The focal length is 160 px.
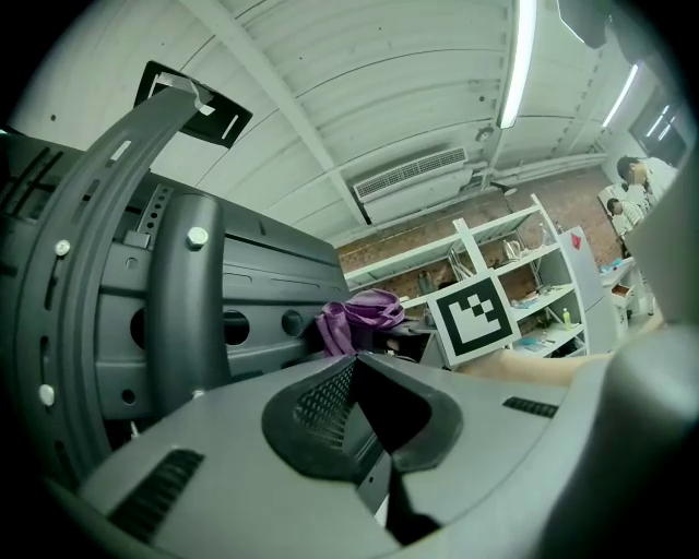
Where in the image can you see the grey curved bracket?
(185, 318)

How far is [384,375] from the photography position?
0.08m

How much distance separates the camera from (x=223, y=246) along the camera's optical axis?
0.10 meters

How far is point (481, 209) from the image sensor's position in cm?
184.1

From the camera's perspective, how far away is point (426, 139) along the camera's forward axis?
4.341ft

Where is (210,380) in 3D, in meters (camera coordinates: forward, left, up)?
(0.076, 0.090, -0.067)

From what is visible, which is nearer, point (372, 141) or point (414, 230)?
point (372, 141)

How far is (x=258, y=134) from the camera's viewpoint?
965 millimetres

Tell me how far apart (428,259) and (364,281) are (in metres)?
0.82

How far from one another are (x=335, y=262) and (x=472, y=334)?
0.46m

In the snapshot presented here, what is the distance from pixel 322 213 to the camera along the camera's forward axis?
2.13m

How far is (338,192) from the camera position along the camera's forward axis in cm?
185.7

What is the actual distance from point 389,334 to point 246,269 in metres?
0.16

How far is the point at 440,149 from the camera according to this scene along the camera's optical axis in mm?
1449

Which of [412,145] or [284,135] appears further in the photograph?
[412,145]

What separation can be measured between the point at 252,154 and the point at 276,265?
4.866ft

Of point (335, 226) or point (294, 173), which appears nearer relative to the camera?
point (294, 173)

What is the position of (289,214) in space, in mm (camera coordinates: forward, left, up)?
(1982, 786, 798)
